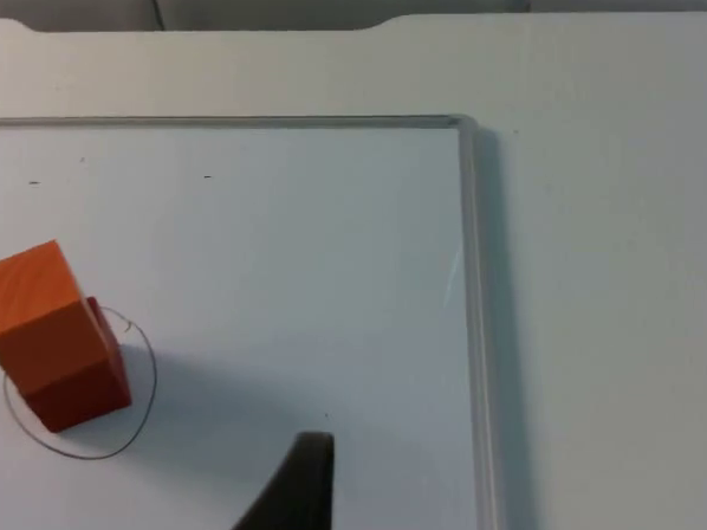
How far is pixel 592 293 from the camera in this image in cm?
48.0

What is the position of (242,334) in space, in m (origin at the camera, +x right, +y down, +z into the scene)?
(-0.072, 0.045, 0.468)

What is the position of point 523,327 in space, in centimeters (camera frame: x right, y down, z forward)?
(11.0, 4.0, 46.4)

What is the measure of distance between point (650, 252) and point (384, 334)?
7.78 inches

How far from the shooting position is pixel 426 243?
516mm

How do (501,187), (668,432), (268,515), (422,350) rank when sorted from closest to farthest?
(268,515) → (668,432) → (422,350) → (501,187)

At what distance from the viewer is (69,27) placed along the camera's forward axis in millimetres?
837

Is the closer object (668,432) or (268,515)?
(268,515)

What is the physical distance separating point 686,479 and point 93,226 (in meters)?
0.429

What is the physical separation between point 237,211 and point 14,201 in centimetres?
17.4

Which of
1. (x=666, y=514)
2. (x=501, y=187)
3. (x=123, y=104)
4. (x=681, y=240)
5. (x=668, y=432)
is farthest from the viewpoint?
(x=123, y=104)

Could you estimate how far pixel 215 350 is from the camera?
46.0cm

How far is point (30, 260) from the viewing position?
0.378 metres

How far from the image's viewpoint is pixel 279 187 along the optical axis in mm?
564

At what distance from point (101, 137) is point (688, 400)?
49.0cm

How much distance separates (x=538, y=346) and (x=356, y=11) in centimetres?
47.5

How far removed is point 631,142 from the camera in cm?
58.3

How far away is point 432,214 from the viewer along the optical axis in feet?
1.755

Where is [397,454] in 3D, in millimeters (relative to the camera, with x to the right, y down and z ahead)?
(25, 108, 406)

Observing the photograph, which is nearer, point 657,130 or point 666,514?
point 666,514

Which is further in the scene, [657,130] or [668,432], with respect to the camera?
[657,130]

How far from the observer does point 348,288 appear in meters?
0.490

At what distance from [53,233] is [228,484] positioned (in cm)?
25.2
